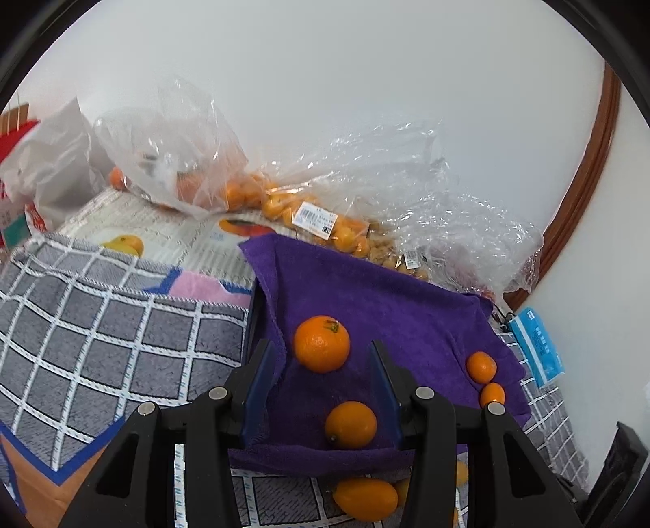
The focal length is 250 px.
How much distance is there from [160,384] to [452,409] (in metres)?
0.161

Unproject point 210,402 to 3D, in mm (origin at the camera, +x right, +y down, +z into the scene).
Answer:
(-36, 39, 69)

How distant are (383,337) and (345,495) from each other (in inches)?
6.48

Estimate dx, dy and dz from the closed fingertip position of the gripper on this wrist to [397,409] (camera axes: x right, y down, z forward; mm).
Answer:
(25, 7, -58)

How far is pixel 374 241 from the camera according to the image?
364 mm

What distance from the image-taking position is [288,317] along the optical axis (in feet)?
0.711

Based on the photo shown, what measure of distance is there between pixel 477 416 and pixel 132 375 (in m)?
0.189

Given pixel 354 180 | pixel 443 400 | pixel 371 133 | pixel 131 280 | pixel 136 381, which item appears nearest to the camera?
pixel 443 400

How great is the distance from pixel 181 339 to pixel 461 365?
0.968ft

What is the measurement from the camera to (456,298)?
326 millimetres

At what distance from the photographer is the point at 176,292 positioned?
18.7 centimetres

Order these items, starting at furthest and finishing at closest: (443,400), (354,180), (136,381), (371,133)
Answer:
(354,180) > (371,133) > (136,381) > (443,400)

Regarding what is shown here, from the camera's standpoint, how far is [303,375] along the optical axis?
0.178 meters

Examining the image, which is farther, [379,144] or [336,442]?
[379,144]

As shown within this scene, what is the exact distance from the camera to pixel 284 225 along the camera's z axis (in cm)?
34.6

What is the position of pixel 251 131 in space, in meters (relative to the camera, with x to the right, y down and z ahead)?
(-0.111, -0.240, 0.333)

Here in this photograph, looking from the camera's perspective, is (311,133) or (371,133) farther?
(311,133)

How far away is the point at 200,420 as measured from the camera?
60mm

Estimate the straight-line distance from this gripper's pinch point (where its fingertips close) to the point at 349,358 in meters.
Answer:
0.089

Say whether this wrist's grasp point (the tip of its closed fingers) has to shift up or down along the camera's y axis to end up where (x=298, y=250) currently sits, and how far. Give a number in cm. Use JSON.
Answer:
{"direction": "up", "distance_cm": 6.7}

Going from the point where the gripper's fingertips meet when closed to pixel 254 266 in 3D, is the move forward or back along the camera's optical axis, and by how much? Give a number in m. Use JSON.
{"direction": "forward", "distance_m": 0.070}

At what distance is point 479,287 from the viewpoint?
1.262 ft

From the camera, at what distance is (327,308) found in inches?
9.69

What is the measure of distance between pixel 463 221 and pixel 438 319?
158mm

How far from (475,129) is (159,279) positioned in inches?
21.35

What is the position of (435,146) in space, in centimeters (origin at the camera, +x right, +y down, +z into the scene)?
(20.5, -24.4, 36.7)

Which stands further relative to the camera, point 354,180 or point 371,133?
point 354,180
